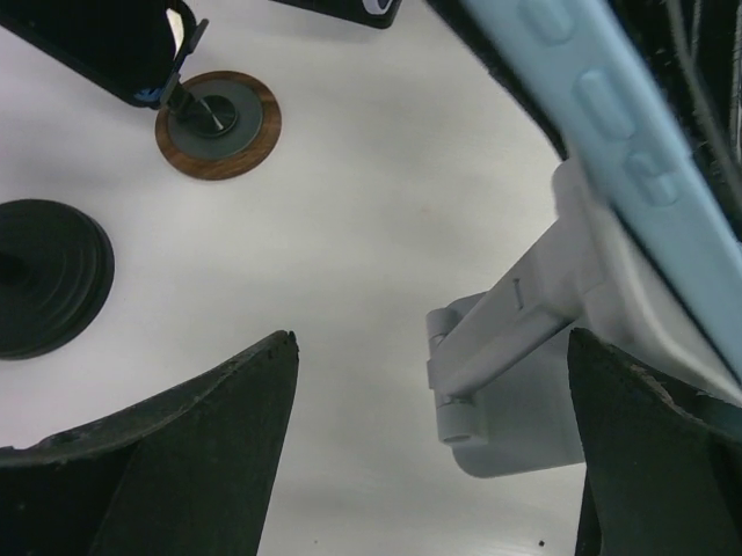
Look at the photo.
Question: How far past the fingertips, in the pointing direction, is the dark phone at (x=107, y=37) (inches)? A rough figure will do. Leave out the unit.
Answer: 8

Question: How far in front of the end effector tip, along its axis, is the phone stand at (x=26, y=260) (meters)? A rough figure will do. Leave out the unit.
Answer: 0.14

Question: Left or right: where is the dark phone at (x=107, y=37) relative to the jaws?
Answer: left

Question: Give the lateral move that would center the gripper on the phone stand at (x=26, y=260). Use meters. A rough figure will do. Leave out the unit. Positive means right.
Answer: -0.27

